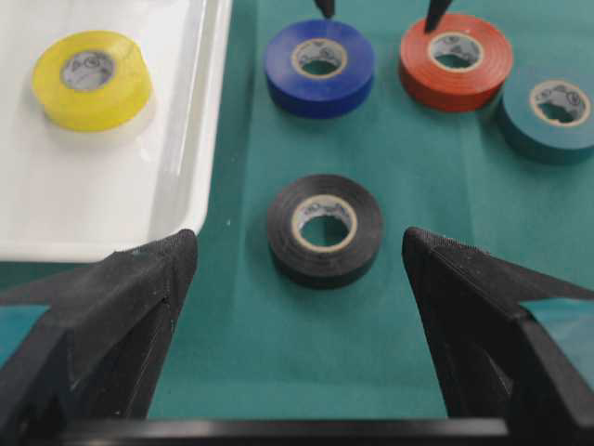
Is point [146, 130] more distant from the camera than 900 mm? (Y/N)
N

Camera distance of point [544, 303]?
approx. 10 cm

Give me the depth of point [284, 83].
approx. 39 cm

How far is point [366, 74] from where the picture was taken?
approx. 39 cm

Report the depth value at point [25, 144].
approx. 39 cm

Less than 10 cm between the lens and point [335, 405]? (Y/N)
N

